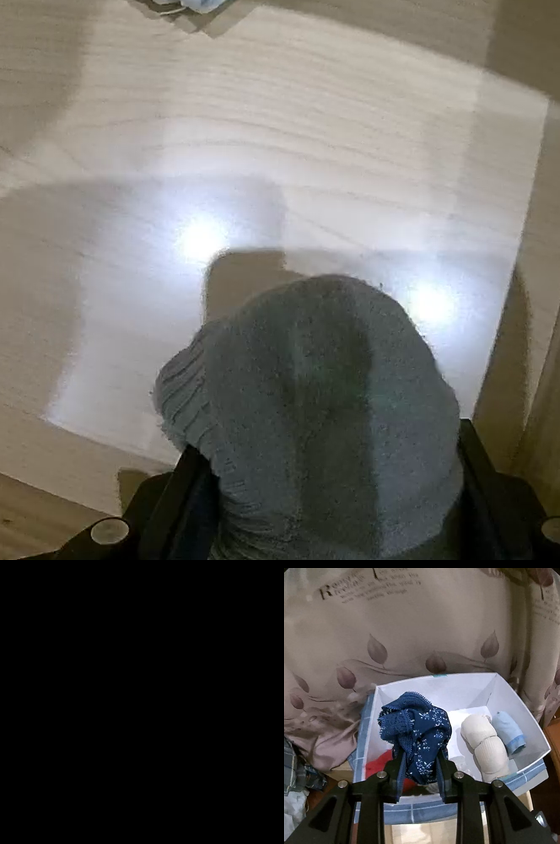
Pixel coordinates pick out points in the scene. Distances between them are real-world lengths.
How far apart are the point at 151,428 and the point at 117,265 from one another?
0.047 metres

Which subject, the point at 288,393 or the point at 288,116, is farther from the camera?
the point at 288,116

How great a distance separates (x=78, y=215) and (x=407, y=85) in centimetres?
10.3

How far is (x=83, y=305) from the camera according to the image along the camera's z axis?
0.143 m

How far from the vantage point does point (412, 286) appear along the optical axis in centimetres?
14.2

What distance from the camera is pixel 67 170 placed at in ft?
0.471

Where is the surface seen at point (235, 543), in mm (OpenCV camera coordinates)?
(-10, 52, 94)

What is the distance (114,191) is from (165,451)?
0.076m

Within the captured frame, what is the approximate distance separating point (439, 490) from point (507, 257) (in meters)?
0.081

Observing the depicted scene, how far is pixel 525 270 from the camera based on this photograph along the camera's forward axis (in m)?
0.142

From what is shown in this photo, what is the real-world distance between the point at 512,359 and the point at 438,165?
0.061 metres

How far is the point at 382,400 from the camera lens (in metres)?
0.090

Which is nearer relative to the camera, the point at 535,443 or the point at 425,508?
the point at 425,508

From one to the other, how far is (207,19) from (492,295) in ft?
0.389

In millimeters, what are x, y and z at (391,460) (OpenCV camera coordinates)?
(19, 32, 86)

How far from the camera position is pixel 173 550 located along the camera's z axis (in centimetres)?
7.3

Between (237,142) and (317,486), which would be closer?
(317,486)

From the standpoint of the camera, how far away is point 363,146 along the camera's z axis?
14.3 cm

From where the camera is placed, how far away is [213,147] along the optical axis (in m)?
0.143

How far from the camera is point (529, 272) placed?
0.465 feet

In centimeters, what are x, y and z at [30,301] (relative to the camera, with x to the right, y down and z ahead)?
(-7.5, 0.6, 14.4)
